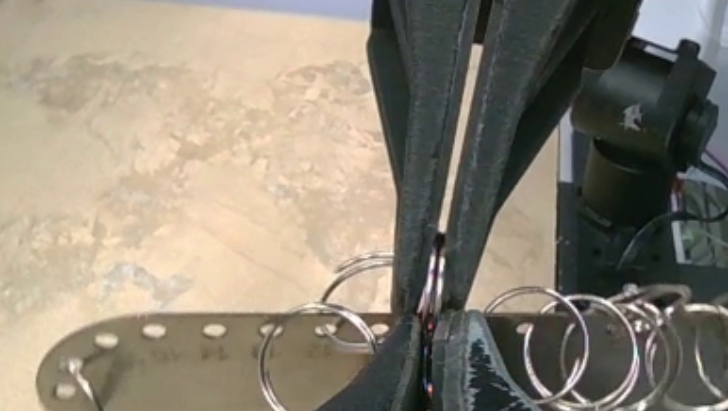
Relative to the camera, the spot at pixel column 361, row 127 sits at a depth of 26.1 inches.
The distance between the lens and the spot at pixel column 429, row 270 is 5.6 inches.
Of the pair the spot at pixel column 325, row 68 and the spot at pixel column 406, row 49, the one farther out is the spot at pixel column 325, row 68.
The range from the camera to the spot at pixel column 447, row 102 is 5.5 inches.
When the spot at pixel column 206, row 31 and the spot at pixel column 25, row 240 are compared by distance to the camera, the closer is the spot at pixel column 25, row 240.
